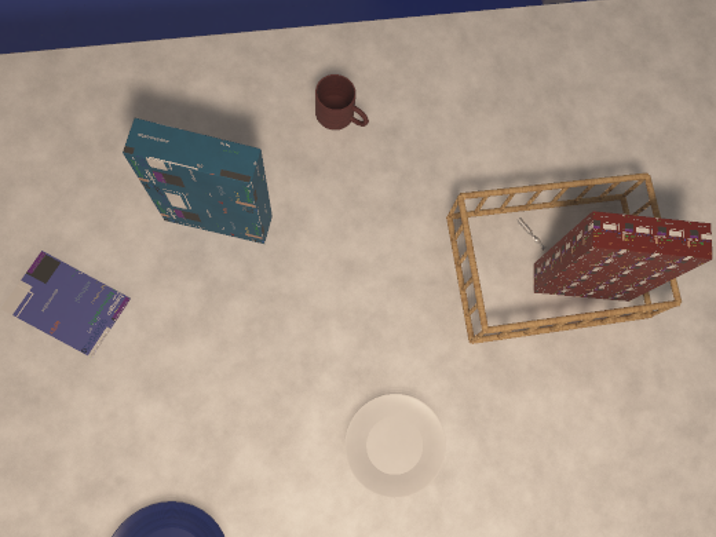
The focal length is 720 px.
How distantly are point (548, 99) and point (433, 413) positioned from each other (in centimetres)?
67.3

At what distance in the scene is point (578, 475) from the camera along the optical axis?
4.067ft

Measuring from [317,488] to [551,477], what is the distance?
409 mm

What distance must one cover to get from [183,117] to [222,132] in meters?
0.076

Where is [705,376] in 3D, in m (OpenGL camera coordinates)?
(0.653, -0.203, -1.299)

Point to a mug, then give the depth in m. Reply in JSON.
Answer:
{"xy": [336, 98], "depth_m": 1.394}

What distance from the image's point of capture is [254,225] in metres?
1.216

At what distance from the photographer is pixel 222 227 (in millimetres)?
1275

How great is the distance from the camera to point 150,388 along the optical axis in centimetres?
123.8

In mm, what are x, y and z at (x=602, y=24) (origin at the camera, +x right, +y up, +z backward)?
(513, 513, -1482)

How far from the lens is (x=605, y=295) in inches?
51.07

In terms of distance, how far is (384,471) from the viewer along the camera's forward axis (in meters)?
1.220

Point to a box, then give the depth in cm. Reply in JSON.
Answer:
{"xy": [201, 179], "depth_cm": 106.1}

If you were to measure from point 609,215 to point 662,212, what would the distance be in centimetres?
40.4

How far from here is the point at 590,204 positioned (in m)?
1.375

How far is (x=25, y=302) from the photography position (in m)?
1.254
